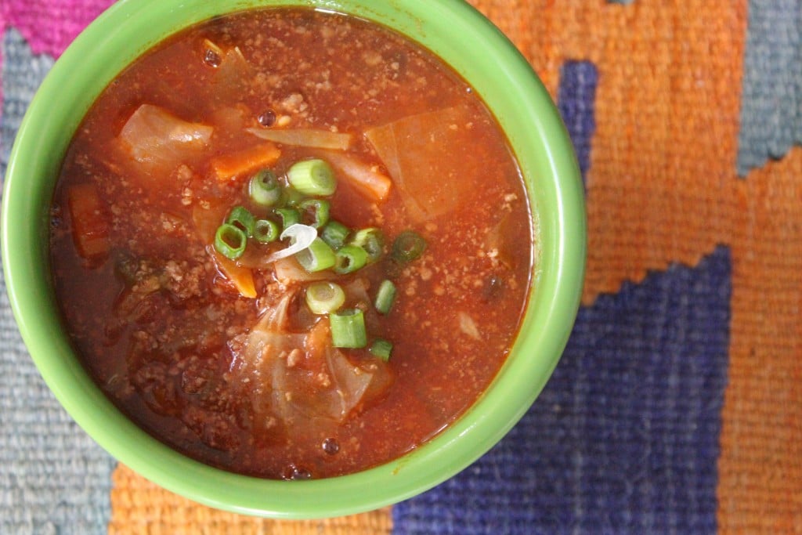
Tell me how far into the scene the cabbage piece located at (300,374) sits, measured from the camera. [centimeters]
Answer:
About 30.5 cm.
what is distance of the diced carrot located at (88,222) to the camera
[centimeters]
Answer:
About 29.9 cm.
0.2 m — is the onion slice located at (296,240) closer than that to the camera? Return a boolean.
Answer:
False
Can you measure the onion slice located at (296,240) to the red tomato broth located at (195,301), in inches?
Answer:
About 1.1 in.
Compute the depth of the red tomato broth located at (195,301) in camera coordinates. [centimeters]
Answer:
About 30.2 cm.
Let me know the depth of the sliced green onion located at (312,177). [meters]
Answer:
About 0.301 m.
